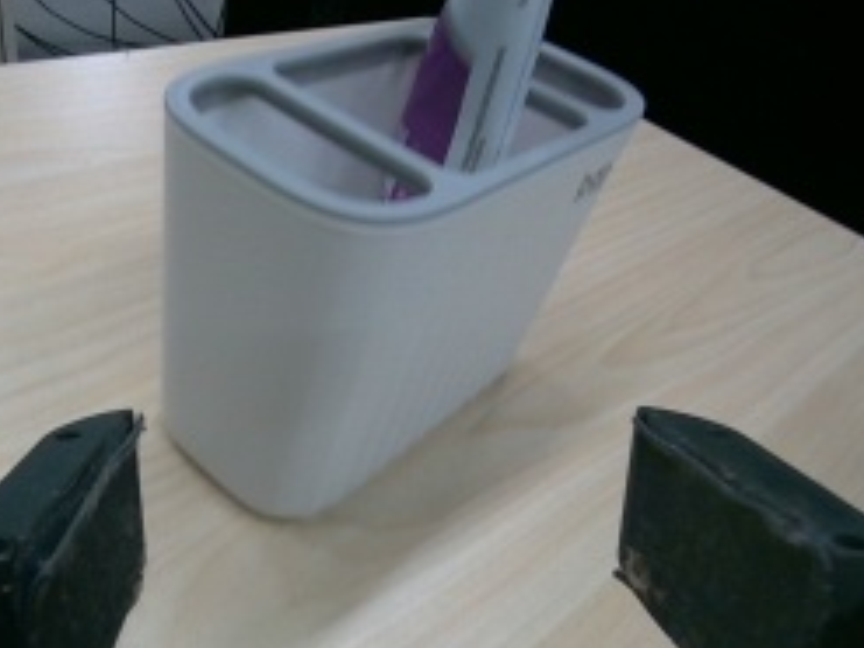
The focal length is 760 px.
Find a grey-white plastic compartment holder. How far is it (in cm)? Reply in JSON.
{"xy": [355, 299], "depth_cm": 17.8}
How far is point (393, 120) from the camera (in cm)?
25.6
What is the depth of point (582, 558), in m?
0.250
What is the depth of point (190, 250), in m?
0.193
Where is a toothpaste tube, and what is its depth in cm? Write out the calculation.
Location: (466, 96)
Opposite edges: (427, 51), (527, 84)
Apparent size = sqrt((527 - 427)**2 + (84 - 51)**2) = 105 px
True size ~ 3.0 cm
Depth = focal length * true size / apparent size = 760 * 3.0 / 105 = 21.7 cm
